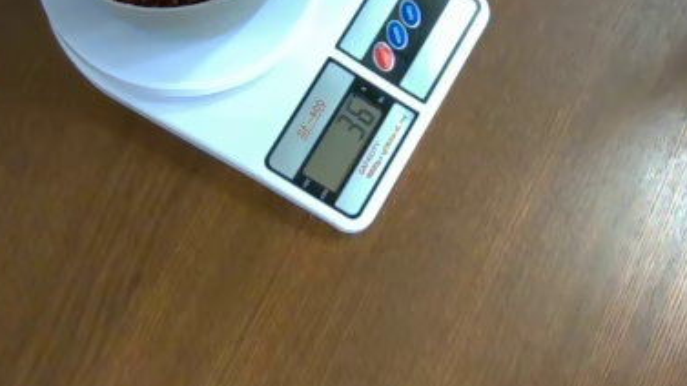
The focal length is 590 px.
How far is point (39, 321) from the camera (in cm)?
30.3
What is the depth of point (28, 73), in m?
0.32
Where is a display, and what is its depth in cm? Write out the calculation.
Location: (352, 124)
Edge pixels: (319, 182), (367, 103)
Size in the image = √((367 - 319)² + (182 - 103)²) = 92 px
Physical size ≈ 4.9 cm
Depth = focal length · physical size / size in the image = 590 · 4.9 / 92 = 31.4 cm
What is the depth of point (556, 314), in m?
0.32
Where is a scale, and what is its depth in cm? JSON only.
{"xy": [301, 88], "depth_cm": 30.4}
